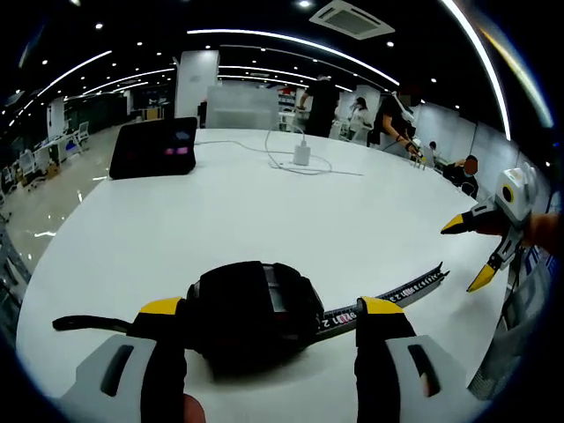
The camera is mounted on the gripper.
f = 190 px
Q: What's the distance to point column 367, row 273 from the camera position? Measure in centimetres. Round it. Number only.
A: 21
Q: Find the depth of point column 332, row 154. Measure in centimetres. Round it. Number only.
A: 73
Q: Tell me how much more distant point column 371, row 145 is than point column 126, row 240. Measure in centimetres. Round it. Number only.
A: 127
Q: Please report the distance between the lens and point column 275, row 150. Measure in centimetres. Round it. Number only.
A: 64
Q: Compute the norm of the vector from point column 367, row 273 to point column 224, row 160. Measure in centimetres. Round it. Number only.
A: 44
Q: Depth of point column 213, row 65 from the viewer? Measure in centimetres. Round it. Number only.
A: 376
